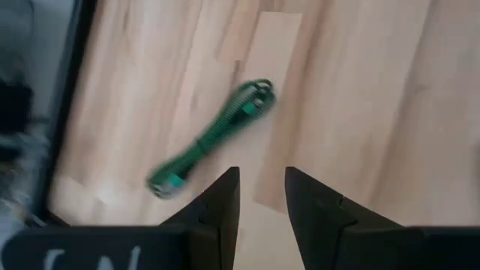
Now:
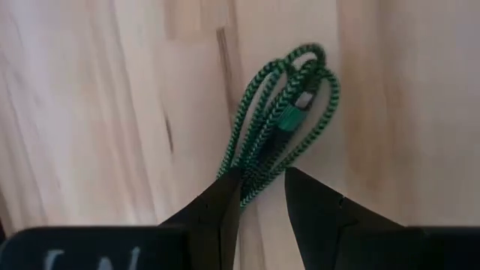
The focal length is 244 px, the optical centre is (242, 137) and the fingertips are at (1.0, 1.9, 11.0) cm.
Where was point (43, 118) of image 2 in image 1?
[131, 74]
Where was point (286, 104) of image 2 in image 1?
[248, 102]
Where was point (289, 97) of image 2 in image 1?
[252, 101]
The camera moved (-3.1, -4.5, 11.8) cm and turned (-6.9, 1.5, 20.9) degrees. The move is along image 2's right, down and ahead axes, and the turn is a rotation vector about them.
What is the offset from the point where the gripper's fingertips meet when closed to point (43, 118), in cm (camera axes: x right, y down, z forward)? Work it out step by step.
Same point in image 1: (131, 74)
Lens distortion: small
Corrected for the turn = (131, 74) rotated by (6.9, -1.5, -20.9) degrees = (99, 89)
Parallax in x = 99 - 43 = 56 px
Pixels from centre = 99 - 242 = -143 px
Depth = (focal length * move right - pixels from centre * move ahead) / parallax = (244 * (-3.1) - (-143) * 11.8) / 56 = (-756.4 - (-1687.4)) / 56 = 931 / 56 = 16.6 cm
Right of the camera: about -13.7 cm
Down from the camera: about -1.3 cm
From the fingertips = (right, down, depth) - fingertips = (-13.7, -1.3, 16.6) - (1.0, 1.9, 11.0) = (-14.7, -3.2, 5.6) cm
Between the fingers? no
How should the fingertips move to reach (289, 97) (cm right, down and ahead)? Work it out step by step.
Same point in image 1: (252, 101)
Lens distortion: small
Corrected for the turn = (252, 101) rotated by (6.9, -1.5, -20.9) degrees = (227, 71)
Parallax in x = 227 - 289 = -62 px
Pixels from centre = 227 - 242 = -15 px
Depth = (focal length * move right - pixels from centre * move ahead) / parallax = (244 * (-3.1) - (-15) * 11.8) / (-62) = (-756.4 - (-177)) / (-62) = -579.4 / (-62) = 9.3 cm
Right of the camera = (x - centre x) * depth / focal length = (289 - 242) * 9.3 / 244 = 1.8 cm
Down from the camera = (y - centre y) * depth / focal length = (97 - 137) * 9.3 / 244 = -1.5 cm
From the fingertips = (right, down, depth) - fingertips = (1.8, -1.5, 9.3) - (1.0, 1.9, 11.0) = (0.8, -3.4, -1.7) cm
Between the fingers? no
